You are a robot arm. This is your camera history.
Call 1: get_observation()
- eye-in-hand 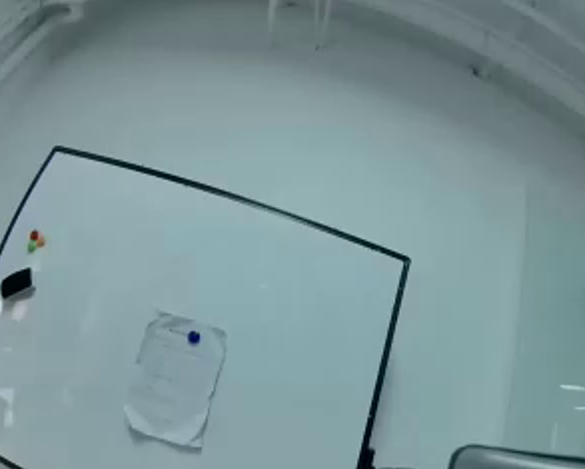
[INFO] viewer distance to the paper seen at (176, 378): 681 mm
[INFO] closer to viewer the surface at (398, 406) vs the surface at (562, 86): the surface at (398, 406)
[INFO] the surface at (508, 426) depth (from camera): 790 mm
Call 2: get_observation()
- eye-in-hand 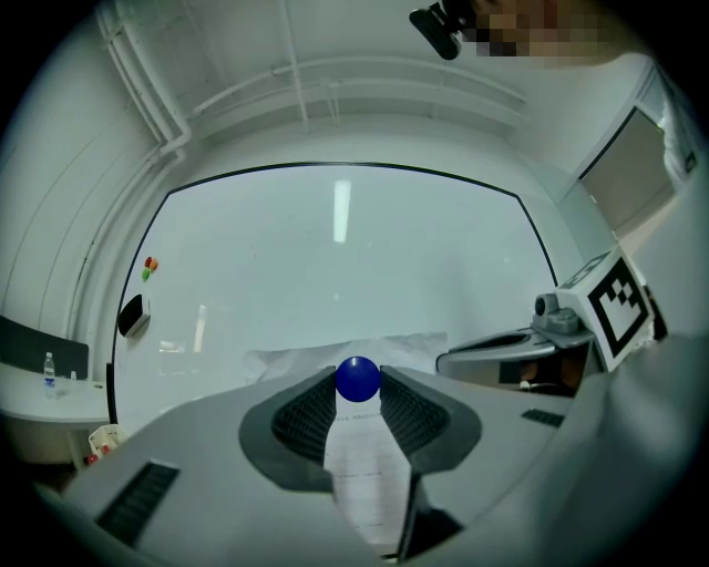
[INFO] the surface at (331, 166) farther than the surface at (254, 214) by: 51 mm
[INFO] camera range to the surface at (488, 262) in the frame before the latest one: 1193 mm
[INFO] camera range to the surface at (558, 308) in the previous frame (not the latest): 926 mm
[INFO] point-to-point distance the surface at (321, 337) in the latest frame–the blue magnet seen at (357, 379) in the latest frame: 132 mm
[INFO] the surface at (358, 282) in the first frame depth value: 794 mm
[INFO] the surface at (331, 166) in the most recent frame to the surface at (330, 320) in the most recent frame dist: 350 mm
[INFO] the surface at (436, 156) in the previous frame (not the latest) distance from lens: 1447 mm
